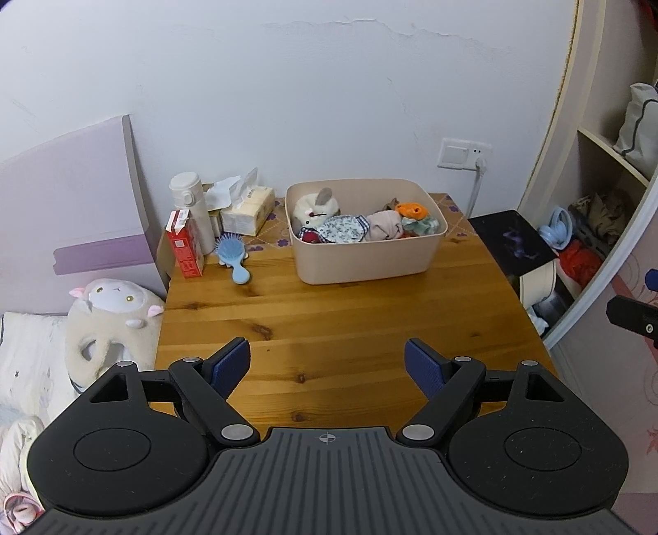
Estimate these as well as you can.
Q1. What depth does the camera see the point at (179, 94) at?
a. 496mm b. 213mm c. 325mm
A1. a

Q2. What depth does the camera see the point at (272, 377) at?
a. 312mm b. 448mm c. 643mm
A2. b

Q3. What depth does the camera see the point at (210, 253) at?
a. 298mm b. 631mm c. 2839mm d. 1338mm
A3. b

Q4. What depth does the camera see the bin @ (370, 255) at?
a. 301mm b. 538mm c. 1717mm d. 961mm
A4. b

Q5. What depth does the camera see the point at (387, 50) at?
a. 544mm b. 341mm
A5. a

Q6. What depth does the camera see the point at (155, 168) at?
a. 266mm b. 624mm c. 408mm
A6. b

